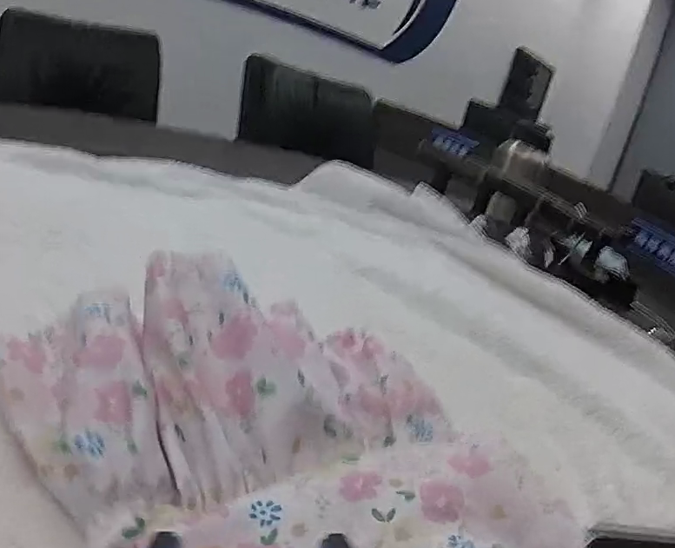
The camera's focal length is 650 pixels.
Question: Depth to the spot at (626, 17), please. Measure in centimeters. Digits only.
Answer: 398.3

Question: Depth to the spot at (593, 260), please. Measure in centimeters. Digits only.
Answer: 107.5

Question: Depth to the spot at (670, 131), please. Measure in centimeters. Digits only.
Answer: 404.5

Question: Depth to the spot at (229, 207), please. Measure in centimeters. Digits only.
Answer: 64.0

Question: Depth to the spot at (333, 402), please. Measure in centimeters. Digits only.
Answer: 23.9

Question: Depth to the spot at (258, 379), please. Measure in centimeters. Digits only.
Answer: 23.2

